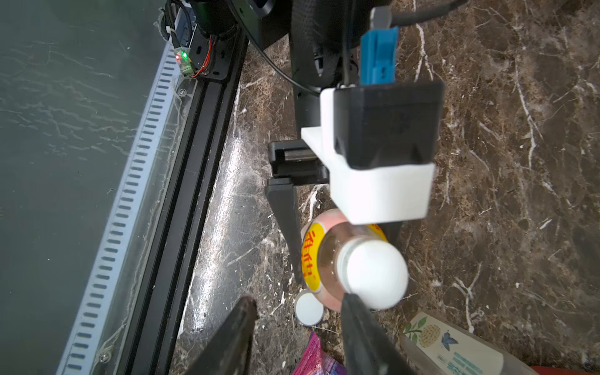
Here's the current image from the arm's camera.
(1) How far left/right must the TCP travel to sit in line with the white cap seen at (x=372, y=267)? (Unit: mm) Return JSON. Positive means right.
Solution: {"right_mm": 33}
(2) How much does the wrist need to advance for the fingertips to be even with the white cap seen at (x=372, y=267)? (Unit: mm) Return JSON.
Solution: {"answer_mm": 10}
